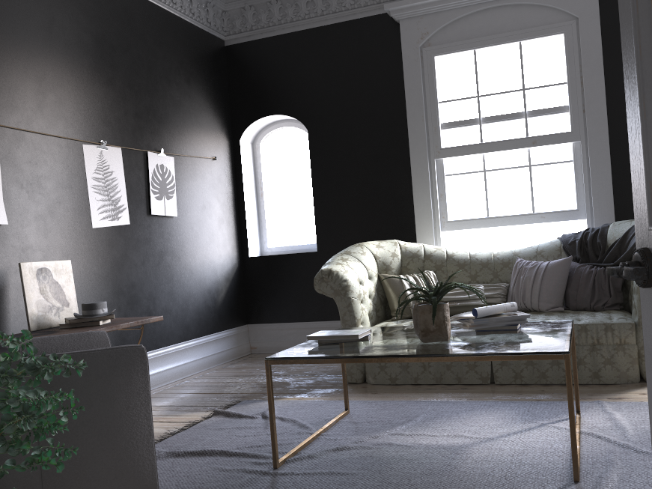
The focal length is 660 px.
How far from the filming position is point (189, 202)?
6.60 metres

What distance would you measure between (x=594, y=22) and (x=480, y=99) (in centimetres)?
119

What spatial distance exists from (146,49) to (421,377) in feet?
12.6

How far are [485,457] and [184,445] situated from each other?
1741 mm

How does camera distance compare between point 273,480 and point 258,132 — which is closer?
point 273,480

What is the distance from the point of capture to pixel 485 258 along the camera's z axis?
19.4 feet

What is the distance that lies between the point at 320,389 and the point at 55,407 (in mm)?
3371

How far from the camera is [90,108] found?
5.37m

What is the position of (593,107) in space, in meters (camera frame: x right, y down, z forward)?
(2.43, -1.24, 6.00)

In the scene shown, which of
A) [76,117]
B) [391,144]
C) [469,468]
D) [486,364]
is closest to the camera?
[469,468]

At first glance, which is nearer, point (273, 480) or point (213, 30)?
point (273, 480)

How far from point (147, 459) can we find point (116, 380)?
30 cm

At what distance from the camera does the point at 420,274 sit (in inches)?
230

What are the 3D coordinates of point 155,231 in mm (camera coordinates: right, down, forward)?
(-1541, -121, 6035)

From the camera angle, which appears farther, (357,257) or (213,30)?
(213,30)

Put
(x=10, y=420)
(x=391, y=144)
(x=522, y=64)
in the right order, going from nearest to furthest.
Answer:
(x=10, y=420)
(x=522, y=64)
(x=391, y=144)

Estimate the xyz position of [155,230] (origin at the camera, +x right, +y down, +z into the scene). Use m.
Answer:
(-1.54, -0.13, 6.04)

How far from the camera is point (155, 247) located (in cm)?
601

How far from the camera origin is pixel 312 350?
11.3 feet

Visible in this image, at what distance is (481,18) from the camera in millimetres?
6395

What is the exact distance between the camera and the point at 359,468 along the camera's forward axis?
3.21m

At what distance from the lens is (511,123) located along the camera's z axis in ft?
20.7

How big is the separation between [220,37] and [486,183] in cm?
335
